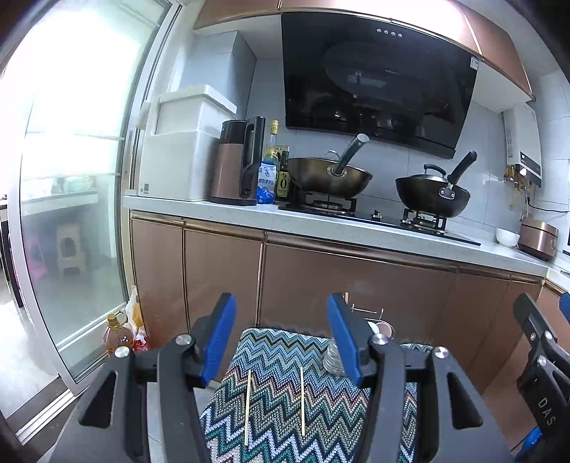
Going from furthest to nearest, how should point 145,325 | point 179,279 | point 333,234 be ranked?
1. point 145,325
2. point 179,279
3. point 333,234

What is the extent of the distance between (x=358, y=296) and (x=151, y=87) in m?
1.220

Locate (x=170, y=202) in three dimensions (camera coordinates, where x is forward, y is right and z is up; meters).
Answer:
(0.600, -0.341, 0.115)

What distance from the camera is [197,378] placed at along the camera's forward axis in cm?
6.4

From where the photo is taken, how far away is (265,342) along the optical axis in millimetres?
545

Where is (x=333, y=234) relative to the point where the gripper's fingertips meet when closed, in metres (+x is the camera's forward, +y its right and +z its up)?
(0.392, 0.124, 0.048)

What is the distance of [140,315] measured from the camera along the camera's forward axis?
0.773m

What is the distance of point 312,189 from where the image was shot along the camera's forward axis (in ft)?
2.489

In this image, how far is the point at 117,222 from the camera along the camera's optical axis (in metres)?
0.808

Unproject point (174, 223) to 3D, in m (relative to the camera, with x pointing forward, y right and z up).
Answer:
(0.619, -0.333, 0.050)

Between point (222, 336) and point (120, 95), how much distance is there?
110.4 centimetres

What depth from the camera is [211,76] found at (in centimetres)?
73.6

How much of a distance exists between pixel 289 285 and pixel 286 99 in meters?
0.827

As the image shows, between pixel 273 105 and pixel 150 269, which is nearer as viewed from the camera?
pixel 150 269

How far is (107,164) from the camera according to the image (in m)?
0.685

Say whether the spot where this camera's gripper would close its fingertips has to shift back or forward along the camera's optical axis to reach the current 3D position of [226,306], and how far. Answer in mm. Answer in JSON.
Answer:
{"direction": "back", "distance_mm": 22}

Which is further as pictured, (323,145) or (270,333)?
(323,145)

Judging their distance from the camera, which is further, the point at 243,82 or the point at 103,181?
the point at 243,82

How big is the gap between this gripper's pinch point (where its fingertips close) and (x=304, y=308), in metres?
0.491

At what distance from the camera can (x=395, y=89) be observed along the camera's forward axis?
0.600 metres

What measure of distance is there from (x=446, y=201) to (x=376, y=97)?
0.453 m

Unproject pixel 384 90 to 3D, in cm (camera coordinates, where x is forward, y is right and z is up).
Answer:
(61.4, 38.6, 56.2)

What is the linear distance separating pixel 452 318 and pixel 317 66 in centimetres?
105.2

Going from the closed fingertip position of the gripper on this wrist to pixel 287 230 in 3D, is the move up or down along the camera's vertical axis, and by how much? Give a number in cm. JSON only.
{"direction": "up", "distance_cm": 5.6}

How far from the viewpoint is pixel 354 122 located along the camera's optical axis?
89.1cm

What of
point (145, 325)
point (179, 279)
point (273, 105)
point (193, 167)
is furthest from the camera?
point (273, 105)

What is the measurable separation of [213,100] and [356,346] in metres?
0.738
